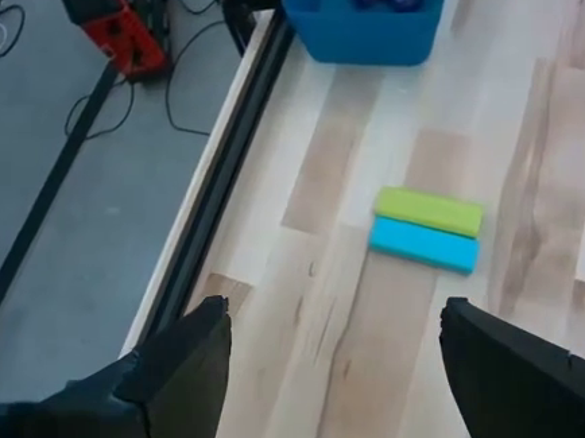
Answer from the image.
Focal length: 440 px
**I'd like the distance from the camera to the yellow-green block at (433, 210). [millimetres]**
324 millimetres

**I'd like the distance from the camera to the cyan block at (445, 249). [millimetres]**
314 millimetres

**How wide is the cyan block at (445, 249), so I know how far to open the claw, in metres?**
0.025 metres

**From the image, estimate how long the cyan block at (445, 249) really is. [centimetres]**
7.6 centimetres

